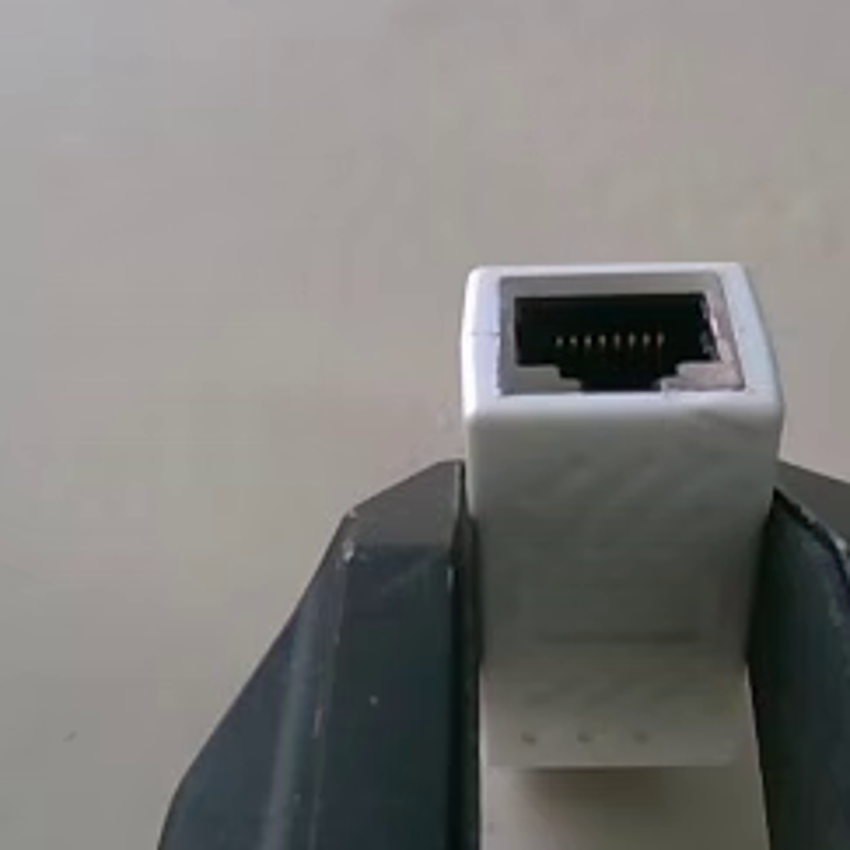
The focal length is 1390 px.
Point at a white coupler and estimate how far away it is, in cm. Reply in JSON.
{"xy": [610, 414], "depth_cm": 8.4}
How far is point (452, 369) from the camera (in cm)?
13.6
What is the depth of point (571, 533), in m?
0.089
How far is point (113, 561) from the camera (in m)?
0.118
